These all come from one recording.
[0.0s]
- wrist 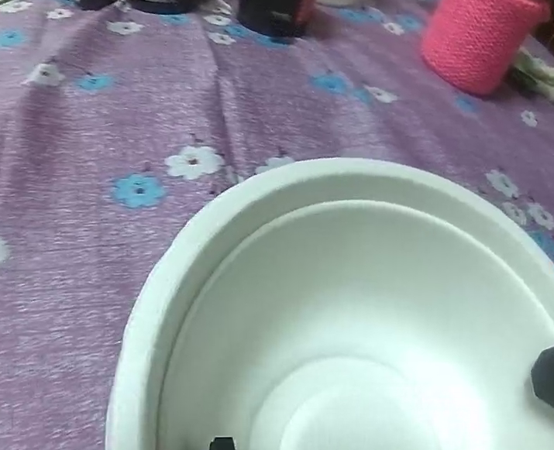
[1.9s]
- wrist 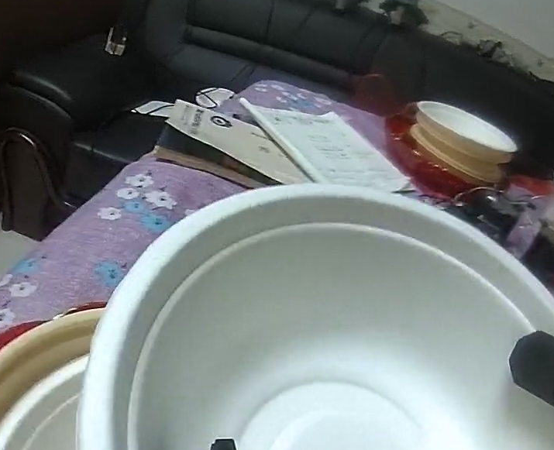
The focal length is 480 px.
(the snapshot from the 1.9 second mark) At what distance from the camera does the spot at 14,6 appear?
Roughly 109.0 centimeters.
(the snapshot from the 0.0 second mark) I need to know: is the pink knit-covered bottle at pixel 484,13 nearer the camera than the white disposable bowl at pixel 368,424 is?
No.
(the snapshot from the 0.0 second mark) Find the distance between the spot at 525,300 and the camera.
The spot at 525,300 sits about 14.5 centimeters away.
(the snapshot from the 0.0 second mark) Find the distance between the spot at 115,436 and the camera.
Its depth is about 7.6 centimeters.
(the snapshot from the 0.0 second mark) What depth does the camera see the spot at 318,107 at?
Looks like 29.2 centimeters.
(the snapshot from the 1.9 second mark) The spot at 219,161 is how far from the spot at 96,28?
About 135.3 centimeters apart.
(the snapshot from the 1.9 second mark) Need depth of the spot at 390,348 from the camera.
It's 15.5 centimeters away.
